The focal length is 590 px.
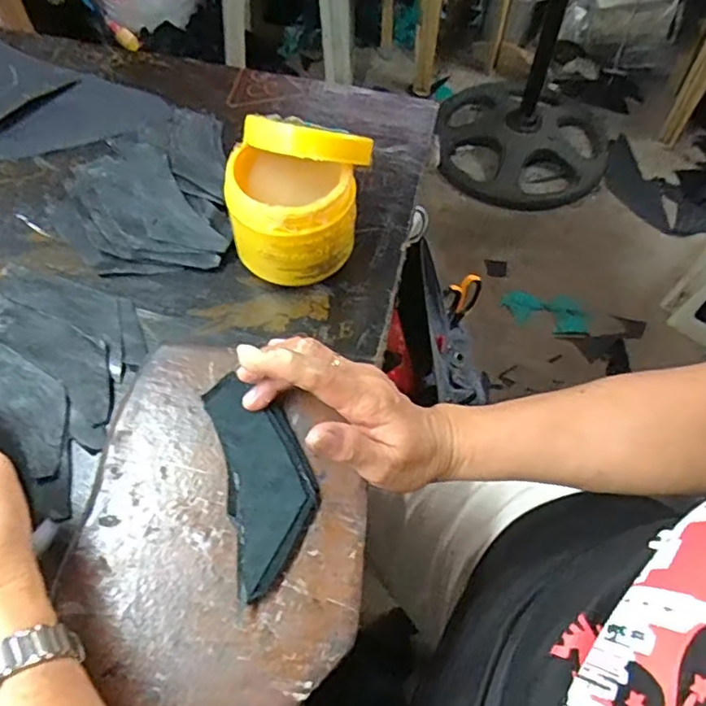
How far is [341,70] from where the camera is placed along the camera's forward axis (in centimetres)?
156.0

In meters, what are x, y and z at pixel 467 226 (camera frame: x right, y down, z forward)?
(0.275, -0.304, 1.421)

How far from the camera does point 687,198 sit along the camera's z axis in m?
1.455

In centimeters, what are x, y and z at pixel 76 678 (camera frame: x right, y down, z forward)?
(-12.9, 15.2, 27.6)

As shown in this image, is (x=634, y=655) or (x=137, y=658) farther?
(x=137, y=658)

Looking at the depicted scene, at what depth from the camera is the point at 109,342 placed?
0.438 m

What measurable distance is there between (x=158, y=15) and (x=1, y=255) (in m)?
1.481

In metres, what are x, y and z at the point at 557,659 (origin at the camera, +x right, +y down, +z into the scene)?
(0.100, 0.150, 0.290)

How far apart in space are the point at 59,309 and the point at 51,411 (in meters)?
0.087

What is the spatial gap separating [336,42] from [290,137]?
4.275 ft

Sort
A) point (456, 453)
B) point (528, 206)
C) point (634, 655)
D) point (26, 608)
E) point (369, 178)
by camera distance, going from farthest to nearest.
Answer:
point (528, 206)
point (369, 178)
point (456, 453)
point (26, 608)
point (634, 655)

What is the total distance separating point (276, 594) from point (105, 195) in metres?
0.353

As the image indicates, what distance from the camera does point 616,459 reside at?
15.07 inches

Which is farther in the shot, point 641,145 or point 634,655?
point 641,145

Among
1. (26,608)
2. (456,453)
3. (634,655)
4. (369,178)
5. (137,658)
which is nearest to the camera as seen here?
(634,655)

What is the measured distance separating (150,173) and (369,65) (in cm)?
150.3

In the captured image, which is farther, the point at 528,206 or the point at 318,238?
the point at 528,206

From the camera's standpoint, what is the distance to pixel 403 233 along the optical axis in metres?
0.503

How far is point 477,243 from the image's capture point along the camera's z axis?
1409 mm

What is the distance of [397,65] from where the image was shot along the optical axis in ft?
5.610

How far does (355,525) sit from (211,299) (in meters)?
0.217

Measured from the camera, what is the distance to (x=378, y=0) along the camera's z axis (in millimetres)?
1804

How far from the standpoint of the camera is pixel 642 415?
0.381 metres
